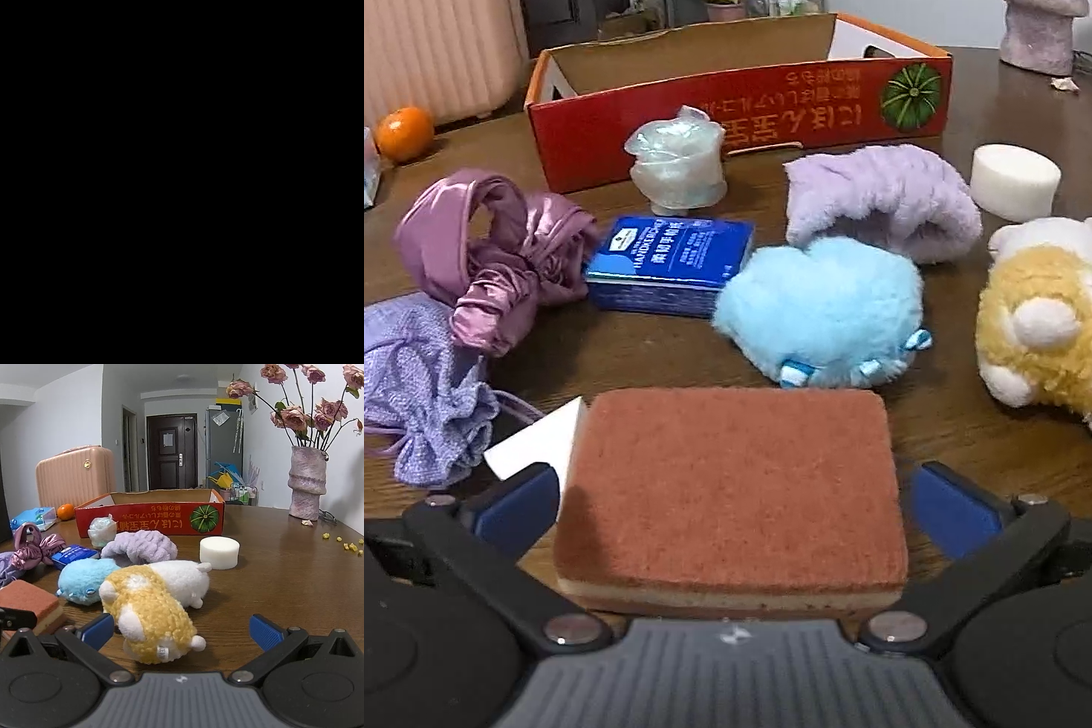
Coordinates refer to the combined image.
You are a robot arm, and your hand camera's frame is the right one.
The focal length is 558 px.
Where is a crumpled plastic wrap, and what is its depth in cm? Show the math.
Pixel: (678, 161)
Opposite edges: (631, 177), (722, 149)
Size in pixels = sqrt((722 - 631)**2 + (177 - 149)**2) = 95 px
Physical size ~ 5.6 cm
Distance from the camera = focal length * physical size / size in pixels = 558 * 5.6 / 95 = 32.9 cm
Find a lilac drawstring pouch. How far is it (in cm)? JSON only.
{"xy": [399, 377], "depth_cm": 19.3}
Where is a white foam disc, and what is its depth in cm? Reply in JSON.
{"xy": [1016, 180], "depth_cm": 30.4}
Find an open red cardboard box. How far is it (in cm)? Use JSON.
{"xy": [741, 102], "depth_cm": 36.7}
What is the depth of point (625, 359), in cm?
24.6
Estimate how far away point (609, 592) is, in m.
0.134
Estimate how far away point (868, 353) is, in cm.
20.3
